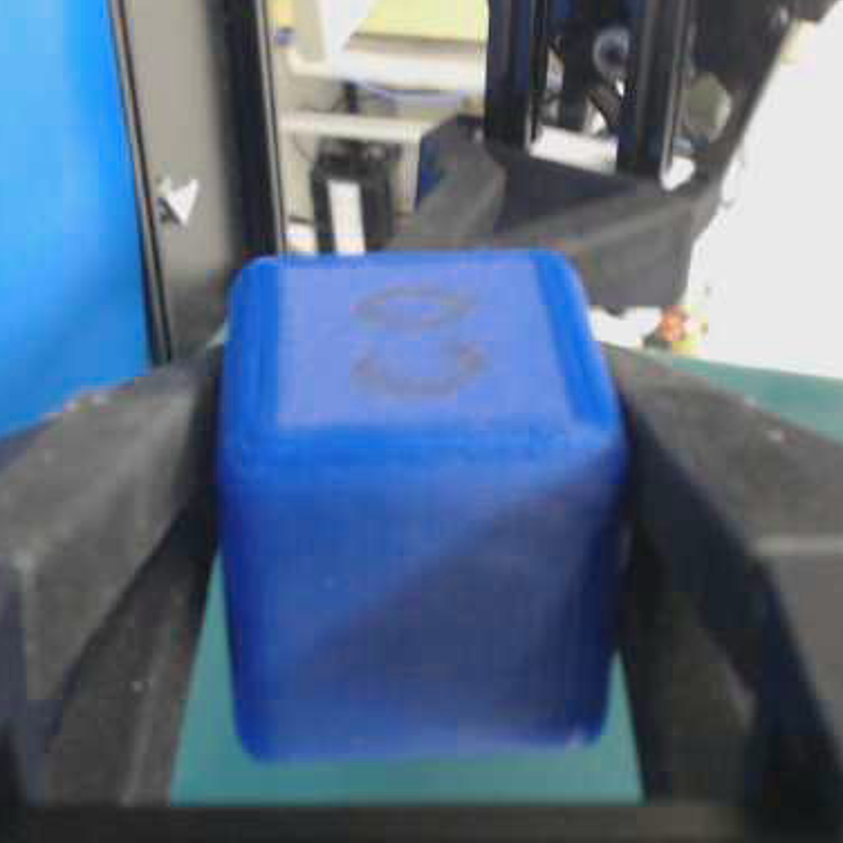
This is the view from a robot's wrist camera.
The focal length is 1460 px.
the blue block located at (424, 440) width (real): 3.4cm.
